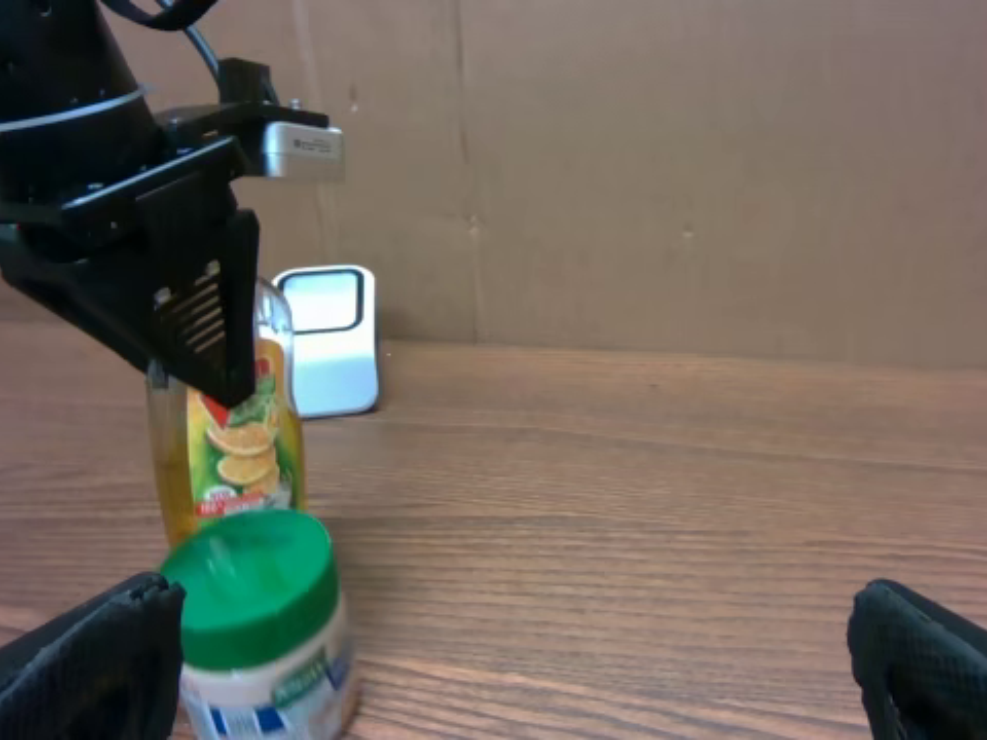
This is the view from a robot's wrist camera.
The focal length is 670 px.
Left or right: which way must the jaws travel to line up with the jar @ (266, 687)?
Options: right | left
left
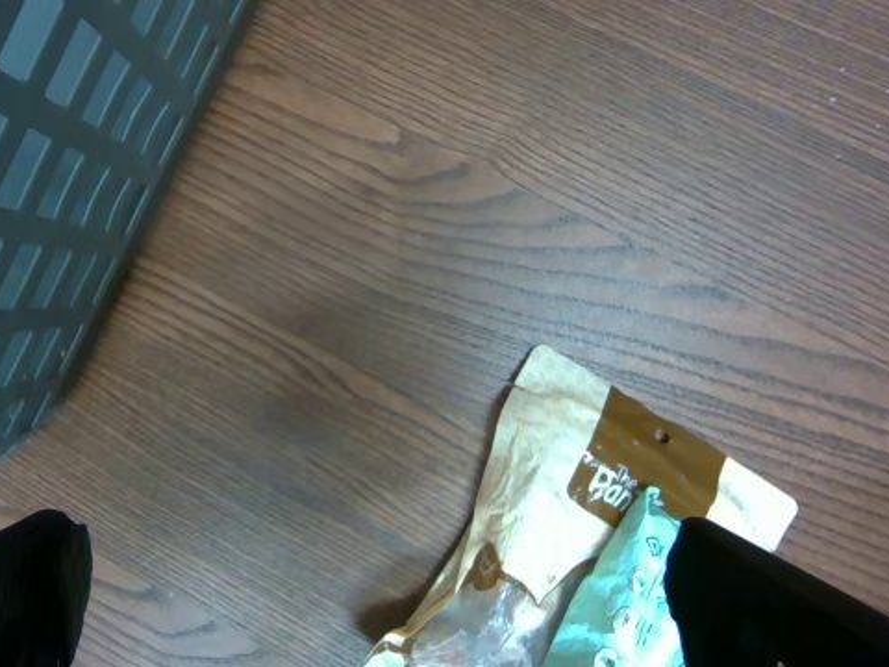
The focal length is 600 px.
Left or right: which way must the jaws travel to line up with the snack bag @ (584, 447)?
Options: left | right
right
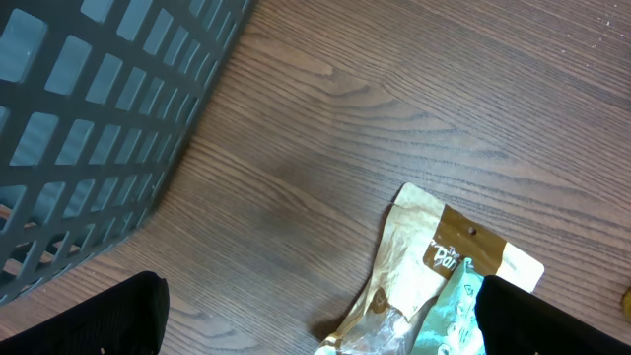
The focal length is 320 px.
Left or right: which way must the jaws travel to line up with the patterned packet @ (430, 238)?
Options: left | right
right
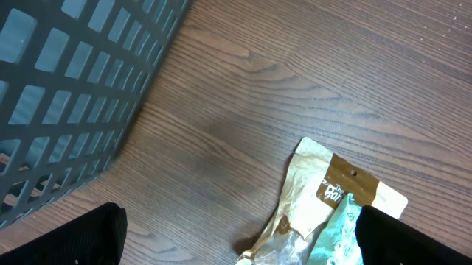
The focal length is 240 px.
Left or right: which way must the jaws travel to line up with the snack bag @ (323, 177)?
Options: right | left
right
